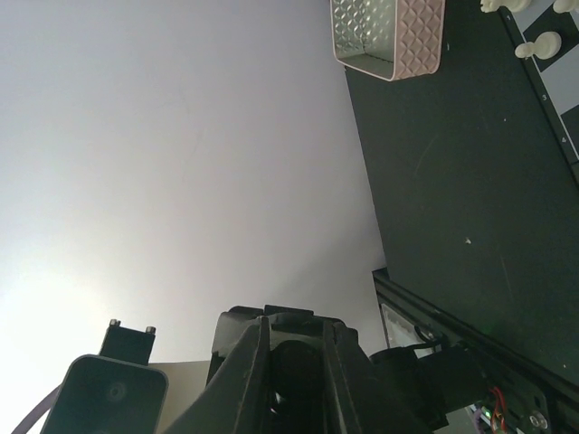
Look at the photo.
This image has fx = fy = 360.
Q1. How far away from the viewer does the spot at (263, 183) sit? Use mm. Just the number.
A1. 678

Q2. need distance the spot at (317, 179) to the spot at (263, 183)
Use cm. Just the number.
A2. 10.6

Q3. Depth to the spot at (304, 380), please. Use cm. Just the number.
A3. 8.0

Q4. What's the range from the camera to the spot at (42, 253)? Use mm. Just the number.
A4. 627

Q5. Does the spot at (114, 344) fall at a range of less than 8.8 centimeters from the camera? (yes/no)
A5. No.

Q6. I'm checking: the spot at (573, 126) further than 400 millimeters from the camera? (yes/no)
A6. No.

